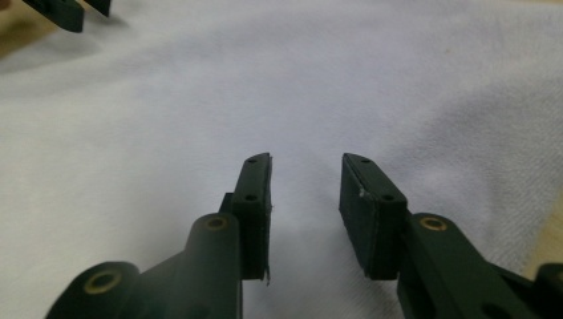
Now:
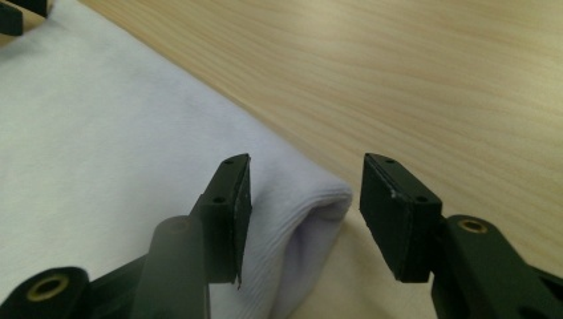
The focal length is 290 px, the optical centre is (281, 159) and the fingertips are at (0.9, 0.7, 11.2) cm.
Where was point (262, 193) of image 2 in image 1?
[440, 132]
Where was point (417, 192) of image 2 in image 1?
out of view
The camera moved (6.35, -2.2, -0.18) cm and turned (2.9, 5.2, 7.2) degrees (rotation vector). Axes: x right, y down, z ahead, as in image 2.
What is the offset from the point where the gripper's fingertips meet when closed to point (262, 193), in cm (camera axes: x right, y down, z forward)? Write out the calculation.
In image 1: (440, 132)
Lens distortion: small
Without the rotation = (440, 132) rotated by (-2.9, -5.2, -7.2) degrees = (403, 130)
Parallax in x = 403 - 262 = 141 px
Pixels from centre = 403 - 281 = 122 px
Depth = (focal length × move right - pixels from centre × move ahead) / parallax = (290 × 6.35 - 122 × (-0.18)) / 141 = (1841.5 - (-21.96)) / 141 = 1863.46 / 141 = 13.2 cm
Right of the camera = (x - centre x) × depth / focal length = (262 - 281) × 13.2 / 290 = -0.9 cm
Down from the camera = (y - centre y) × depth / focal length = (193 - 159) × 13.2 / 290 = 1.5 cm
Offset = (right, down, depth) - fingertips = (-0.9, 1.5, 13.2) - (0.9, 0.7, 11.2) = (-1.8, 0.8, 2.0) cm
If I closed now, would that point be between the fingertips? no
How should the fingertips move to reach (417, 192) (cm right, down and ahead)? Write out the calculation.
In image 1: out of view, so can't triangulate
Depth by eye ≈ 7.5 cm
Right of the camera = (x - centre x) × depth / focal length = (417 - 281) × 7.5 / 290 = 3.5 cm
Down from the camera = (y - centre y) × depth / focal length = (192 - 159) × 7.5 / 290 = 0.9 cm
Offset = (right, down, depth) - fingertips = (3.5, 0.9, 7.5) - (0.9, 0.7, 11.2) = (2.6, 0.2, -3.7) cm
If I closed now, would that point be between the fingertips? maybe
